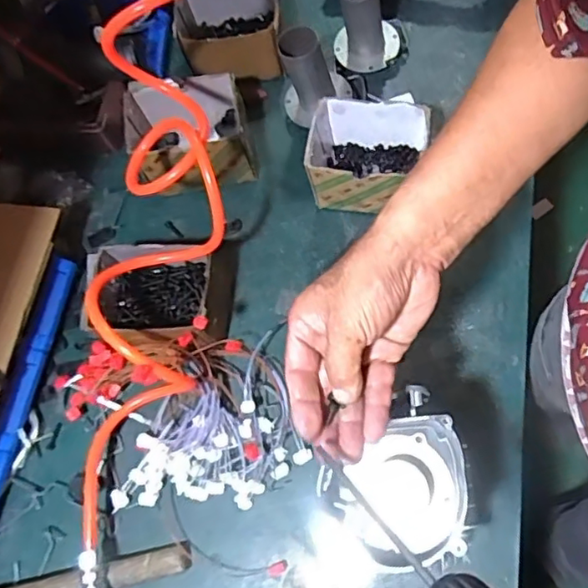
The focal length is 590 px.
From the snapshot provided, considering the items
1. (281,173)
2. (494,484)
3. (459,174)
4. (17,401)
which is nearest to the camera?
(459,174)

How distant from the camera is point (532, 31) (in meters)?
0.366

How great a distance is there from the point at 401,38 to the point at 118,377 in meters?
0.612

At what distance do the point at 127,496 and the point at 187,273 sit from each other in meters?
0.256

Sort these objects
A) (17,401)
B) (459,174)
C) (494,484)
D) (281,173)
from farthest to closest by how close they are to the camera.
(281,173)
(17,401)
(494,484)
(459,174)

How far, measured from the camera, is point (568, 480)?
1222 millimetres

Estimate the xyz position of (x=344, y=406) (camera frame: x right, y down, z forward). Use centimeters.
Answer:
(3.7, 7.8, 41.6)

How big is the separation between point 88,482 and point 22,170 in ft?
1.425

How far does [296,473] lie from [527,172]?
0.431 meters

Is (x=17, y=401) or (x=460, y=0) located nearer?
(x=17, y=401)

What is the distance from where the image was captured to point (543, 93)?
36.5 cm

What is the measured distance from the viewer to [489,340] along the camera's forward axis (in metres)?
0.688

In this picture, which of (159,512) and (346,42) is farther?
(346,42)

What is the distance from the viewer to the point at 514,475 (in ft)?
2.079

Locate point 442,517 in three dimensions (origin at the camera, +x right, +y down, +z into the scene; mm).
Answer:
(123, 181, 480)

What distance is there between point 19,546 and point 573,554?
74.0cm

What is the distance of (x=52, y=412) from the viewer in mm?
750

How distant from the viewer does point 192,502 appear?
683 millimetres

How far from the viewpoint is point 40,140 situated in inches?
34.39

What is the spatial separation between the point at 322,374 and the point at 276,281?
1.133ft

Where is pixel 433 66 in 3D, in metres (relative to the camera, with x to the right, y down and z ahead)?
(0.209, -0.341, 0.844)

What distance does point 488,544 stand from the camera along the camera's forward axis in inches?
24.40

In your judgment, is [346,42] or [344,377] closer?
[344,377]
